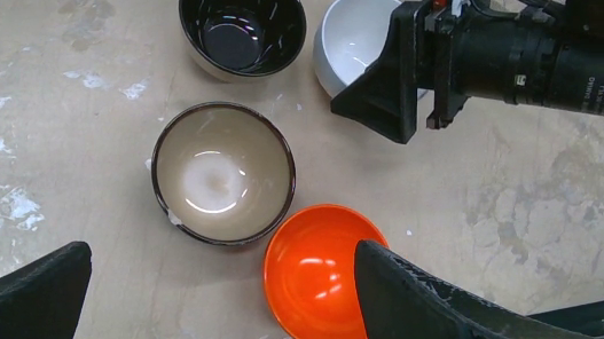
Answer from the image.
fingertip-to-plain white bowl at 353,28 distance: 34.9 cm
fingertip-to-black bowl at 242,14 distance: 32.7 cm
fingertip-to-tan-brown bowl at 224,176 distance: 24.1 cm
